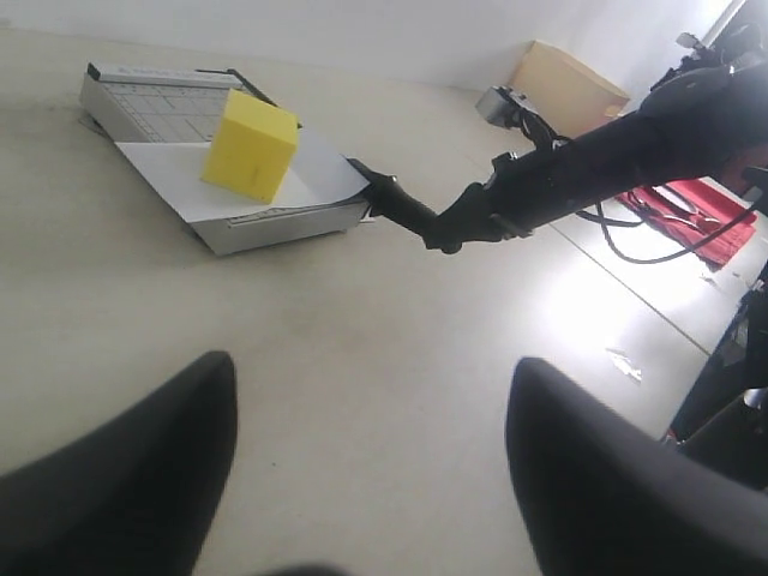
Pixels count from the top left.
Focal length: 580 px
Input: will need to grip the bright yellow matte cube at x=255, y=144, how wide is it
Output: 6 cm
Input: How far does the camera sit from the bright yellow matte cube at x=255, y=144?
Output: 46 cm
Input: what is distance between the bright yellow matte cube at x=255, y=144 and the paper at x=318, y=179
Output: 11 cm
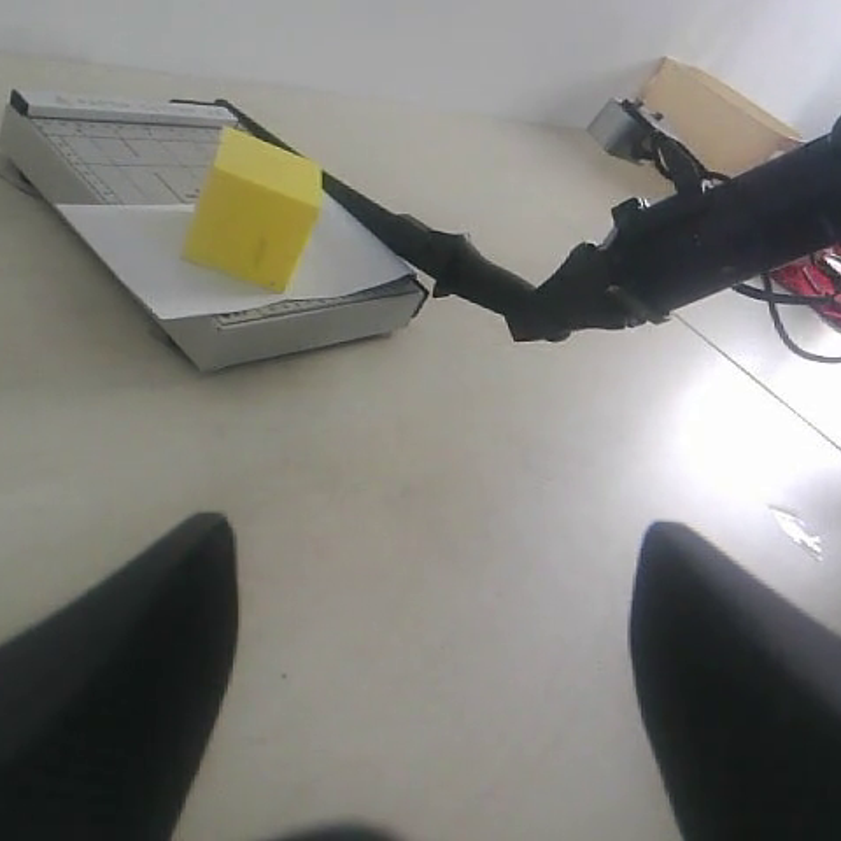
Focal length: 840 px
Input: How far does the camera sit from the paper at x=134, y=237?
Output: 47 cm
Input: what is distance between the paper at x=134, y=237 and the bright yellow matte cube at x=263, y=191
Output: 8 cm
